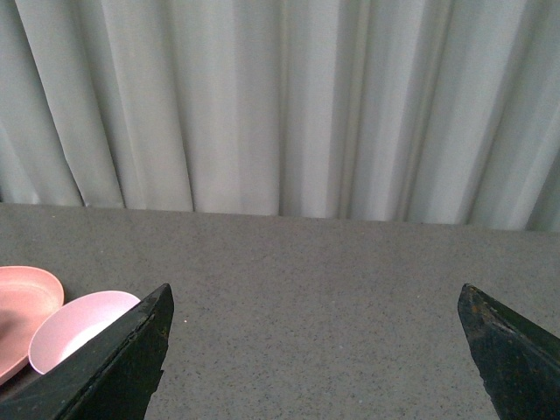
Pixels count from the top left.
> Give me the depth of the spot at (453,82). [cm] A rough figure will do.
58 cm
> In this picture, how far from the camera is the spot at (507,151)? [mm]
632 mm
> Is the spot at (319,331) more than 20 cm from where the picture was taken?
yes
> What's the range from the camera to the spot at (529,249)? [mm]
598 mm
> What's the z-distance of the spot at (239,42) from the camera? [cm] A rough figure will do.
53 cm
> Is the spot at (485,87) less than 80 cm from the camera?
yes
